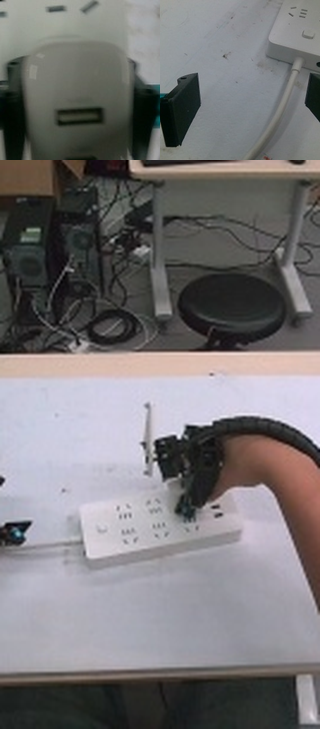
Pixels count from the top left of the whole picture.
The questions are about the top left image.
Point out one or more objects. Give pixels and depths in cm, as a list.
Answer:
- grey USB charger (76, 124): 8.8 cm

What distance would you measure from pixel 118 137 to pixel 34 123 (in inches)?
1.23

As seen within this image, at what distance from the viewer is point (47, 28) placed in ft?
0.344

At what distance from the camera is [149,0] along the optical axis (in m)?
0.139

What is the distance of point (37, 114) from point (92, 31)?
45 mm

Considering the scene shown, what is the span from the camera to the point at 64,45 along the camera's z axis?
8.5 cm

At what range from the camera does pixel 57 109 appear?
0.086 metres

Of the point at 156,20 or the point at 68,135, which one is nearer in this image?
the point at 68,135

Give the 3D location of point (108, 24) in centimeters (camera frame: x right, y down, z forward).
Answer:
(1.2, -2.4, 10.9)

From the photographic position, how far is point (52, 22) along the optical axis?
0.105m

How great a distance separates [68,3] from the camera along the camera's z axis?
0.104 m

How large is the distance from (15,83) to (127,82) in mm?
41

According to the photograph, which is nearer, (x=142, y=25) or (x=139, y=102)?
(x=139, y=102)

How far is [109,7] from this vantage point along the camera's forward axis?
0.107m

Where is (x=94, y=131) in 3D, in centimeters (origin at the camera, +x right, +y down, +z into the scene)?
(0.5, 1.9, 8.9)

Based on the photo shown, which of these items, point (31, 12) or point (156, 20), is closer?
point (31, 12)

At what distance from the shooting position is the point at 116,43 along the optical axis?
11.1cm
